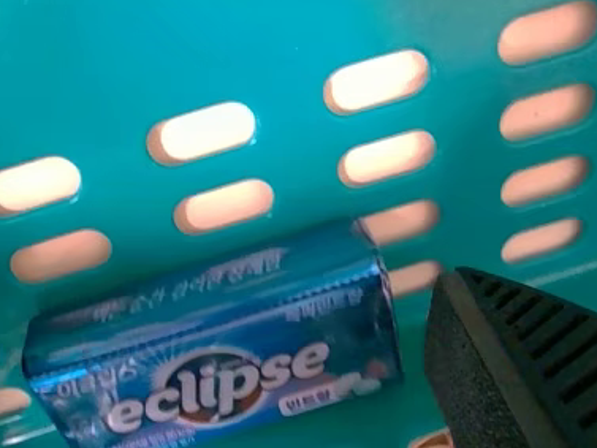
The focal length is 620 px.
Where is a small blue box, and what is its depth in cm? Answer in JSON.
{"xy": [269, 333], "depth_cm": 12.8}
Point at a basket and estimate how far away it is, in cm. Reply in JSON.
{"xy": [488, 62], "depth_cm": 13.0}
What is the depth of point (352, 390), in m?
0.140
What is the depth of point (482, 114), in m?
0.136
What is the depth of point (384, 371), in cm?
13.8
